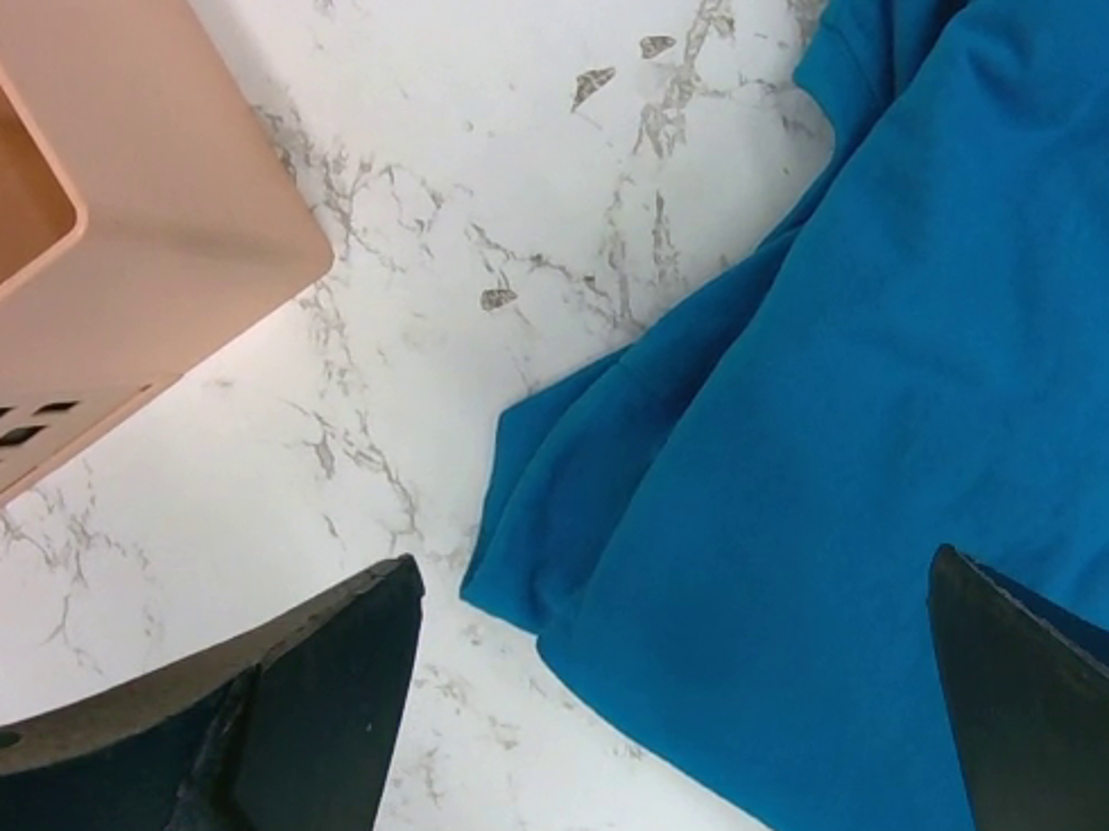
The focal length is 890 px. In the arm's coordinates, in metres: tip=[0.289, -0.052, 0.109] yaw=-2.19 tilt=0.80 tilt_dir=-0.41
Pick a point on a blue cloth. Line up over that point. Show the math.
Blue cloth: at (1067, 336)
Spot straight below the gripper: (726, 521)
Offset right in the picture: about 0.076 m
Offset up in the picture: about 0.042 m
Picture right, in the arm's axes = (cos(yaw), sin(yaw)) = (cos(-2.19), sin(-2.19)) = (-0.580, -0.814)
Picture up, in the arm's axes = (-sin(yaw), cos(yaw)) = (0.814, -0.580)
Move = offset right * picture right + offset up * picture up = 0.076 * (-0.580, -0.814) + 0.042 * (0.814, -0.580) = (-0.010, -0.086) m
New position = tip + move = (0.289, -0.052) + (-0.010, -0.086) = (0.279, -0.138) m
Distance to move = sqrt((-0.010)^2 + (-0.086)^2) = 0.087 m
Lined up to begin with (within 0.02 m)? 0.087 >= 0.02, so no
